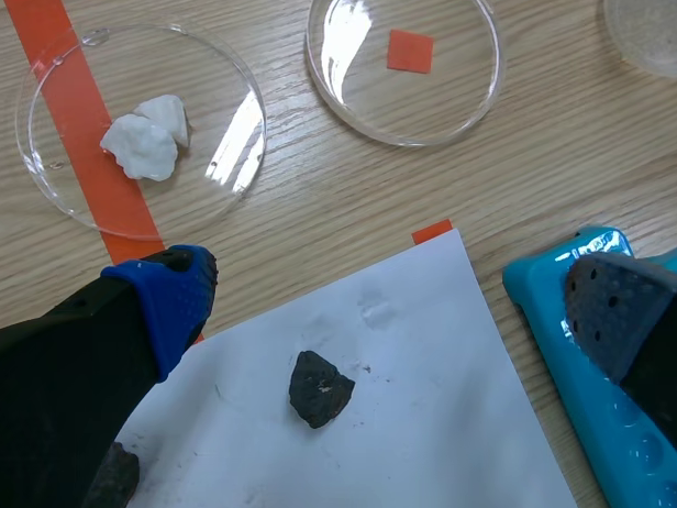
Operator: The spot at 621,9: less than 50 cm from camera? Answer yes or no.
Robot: yes
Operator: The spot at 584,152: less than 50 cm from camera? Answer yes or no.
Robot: yes
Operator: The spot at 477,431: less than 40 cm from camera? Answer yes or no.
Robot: yes
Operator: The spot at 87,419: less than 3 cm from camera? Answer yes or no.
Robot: no
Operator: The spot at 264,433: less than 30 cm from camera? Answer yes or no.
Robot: yes
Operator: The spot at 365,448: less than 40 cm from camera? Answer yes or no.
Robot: yes
